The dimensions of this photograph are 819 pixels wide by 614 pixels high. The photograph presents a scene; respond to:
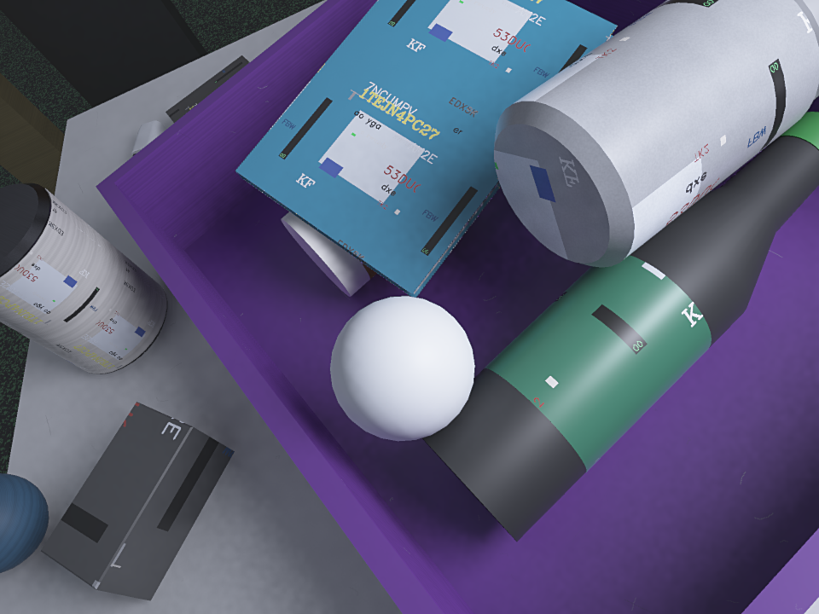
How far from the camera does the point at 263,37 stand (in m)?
0.567

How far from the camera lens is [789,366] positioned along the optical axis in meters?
0.276

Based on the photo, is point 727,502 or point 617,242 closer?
point 617,242

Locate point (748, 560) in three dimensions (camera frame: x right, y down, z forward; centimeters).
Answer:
(13.2, 9.9, 24.4)

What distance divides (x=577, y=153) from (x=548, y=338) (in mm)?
76

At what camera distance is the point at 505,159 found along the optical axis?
10.13 inches

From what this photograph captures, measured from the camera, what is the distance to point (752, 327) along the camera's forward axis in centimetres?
29.0

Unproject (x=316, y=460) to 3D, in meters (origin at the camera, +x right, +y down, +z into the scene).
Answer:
(-0.036, 0.060, 0.245)

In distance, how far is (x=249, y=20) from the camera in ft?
7.796

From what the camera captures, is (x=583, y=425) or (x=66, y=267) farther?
(x=66, y=267)

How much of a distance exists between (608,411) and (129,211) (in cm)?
28.8

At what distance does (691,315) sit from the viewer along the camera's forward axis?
0.250m

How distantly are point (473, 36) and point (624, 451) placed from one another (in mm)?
227

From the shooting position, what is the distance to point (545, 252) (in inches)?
13.68

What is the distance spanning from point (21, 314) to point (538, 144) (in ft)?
0.958

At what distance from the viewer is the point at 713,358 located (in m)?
0.288

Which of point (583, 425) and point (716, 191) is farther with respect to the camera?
point (716, 191)
